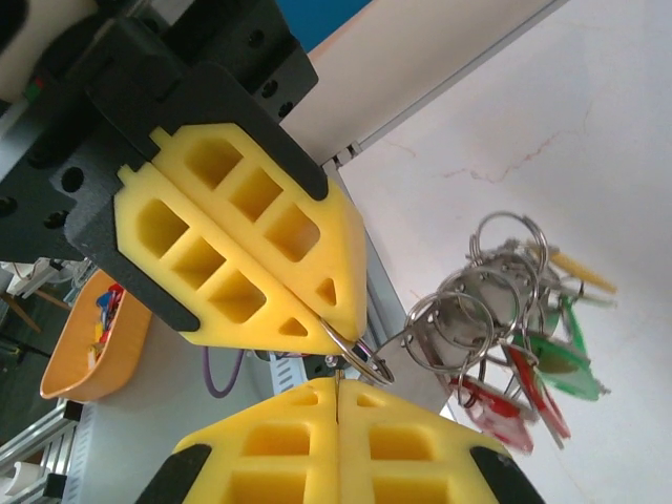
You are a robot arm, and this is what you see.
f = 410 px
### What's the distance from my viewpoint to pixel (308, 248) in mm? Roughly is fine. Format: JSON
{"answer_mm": 101}

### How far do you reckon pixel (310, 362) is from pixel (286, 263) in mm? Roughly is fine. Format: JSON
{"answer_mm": 369}

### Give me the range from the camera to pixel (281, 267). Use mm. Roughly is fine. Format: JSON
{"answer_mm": 93}

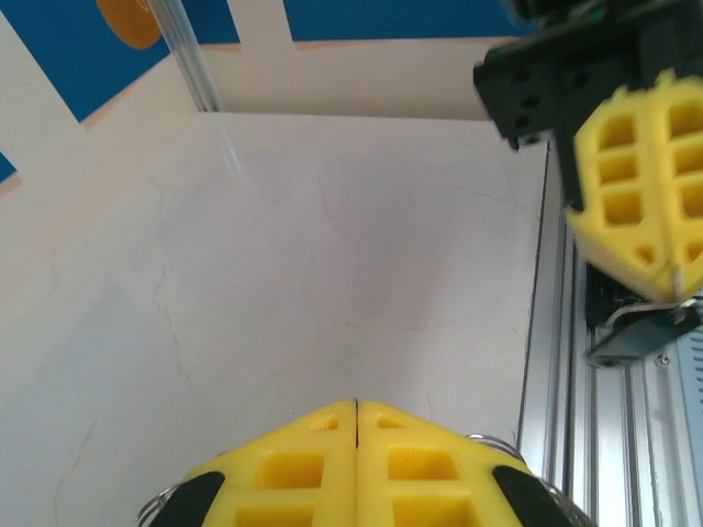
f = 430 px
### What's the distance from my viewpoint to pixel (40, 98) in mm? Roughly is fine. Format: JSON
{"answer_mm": 628}

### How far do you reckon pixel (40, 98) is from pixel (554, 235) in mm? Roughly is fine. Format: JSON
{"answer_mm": 747}

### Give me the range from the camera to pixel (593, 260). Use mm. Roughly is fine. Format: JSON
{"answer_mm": 146}

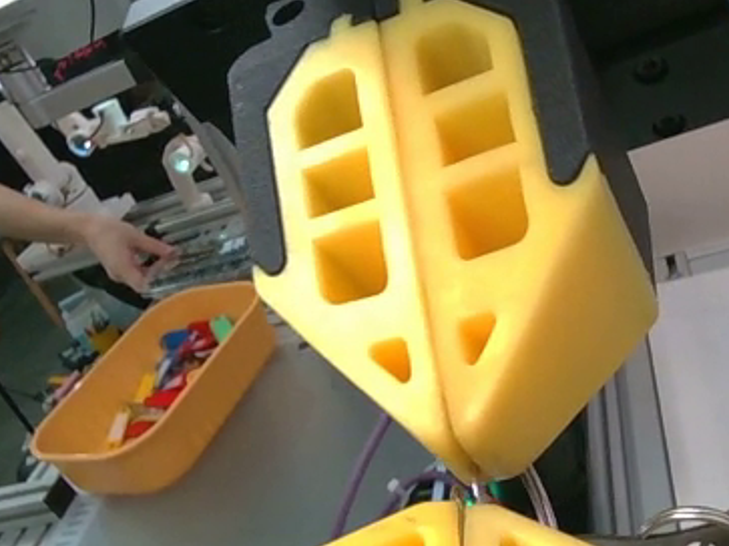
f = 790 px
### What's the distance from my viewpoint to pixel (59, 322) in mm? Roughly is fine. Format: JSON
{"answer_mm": 3416}

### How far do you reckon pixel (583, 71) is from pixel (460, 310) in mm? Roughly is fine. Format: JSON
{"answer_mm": 37}

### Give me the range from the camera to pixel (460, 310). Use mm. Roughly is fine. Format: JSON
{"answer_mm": 95}

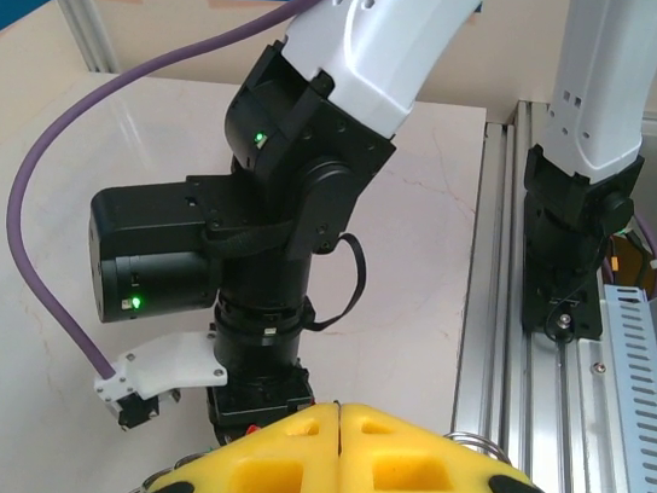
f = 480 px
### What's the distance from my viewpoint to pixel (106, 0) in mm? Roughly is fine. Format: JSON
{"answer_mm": 796}

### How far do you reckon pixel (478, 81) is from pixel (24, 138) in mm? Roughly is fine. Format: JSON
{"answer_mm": 699}

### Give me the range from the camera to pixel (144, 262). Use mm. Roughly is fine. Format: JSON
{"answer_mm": 230}

